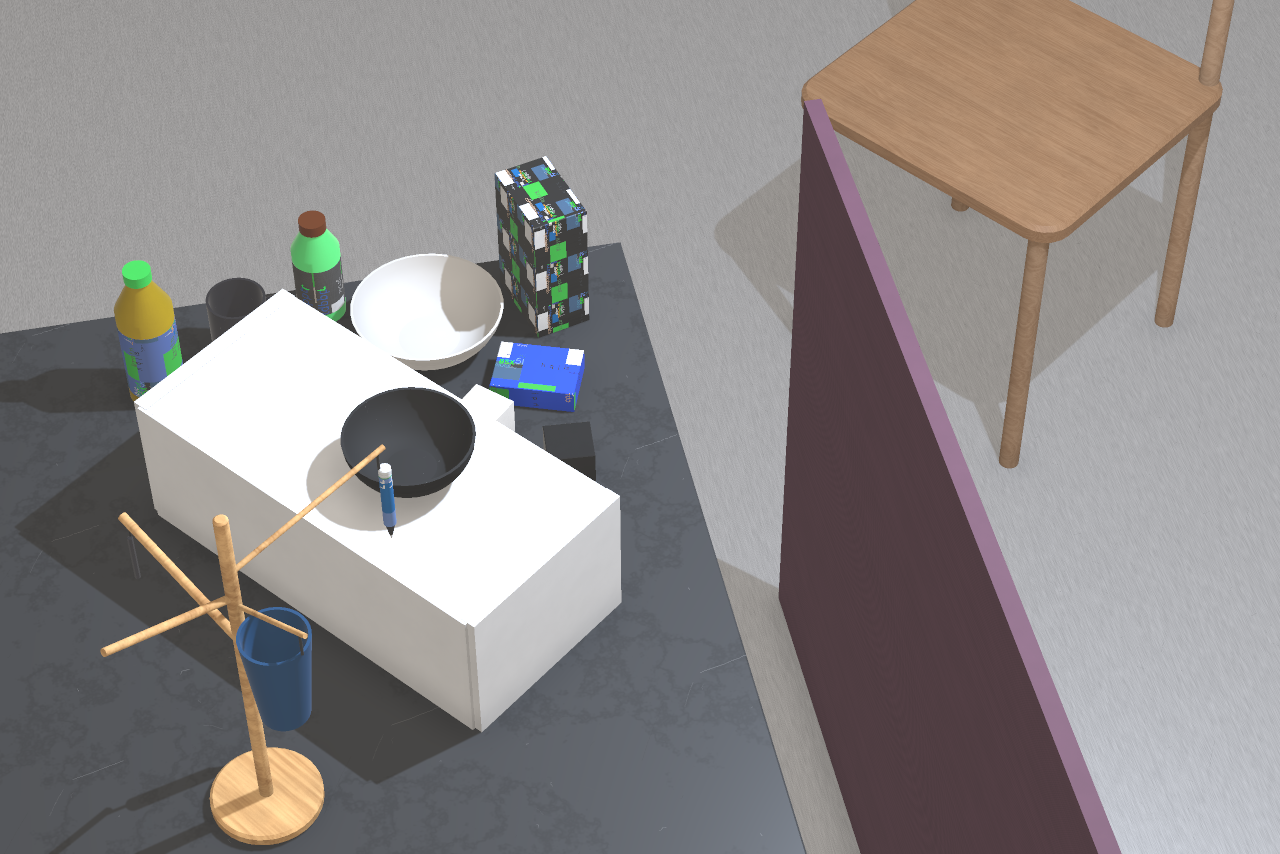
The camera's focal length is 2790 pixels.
closer to camera (the marker located at (387,497) vs the cube located at (572,446)) - the marker
distance camera to the cup located at (278,667) - 7.9 feet
depth to pixel (1260,219) - 14.0 feet
the box located at (542,246) range from camera - 9.9 feet
proximity winner pixel (574,453) vs pixel (263,686) - pixel (263,686)
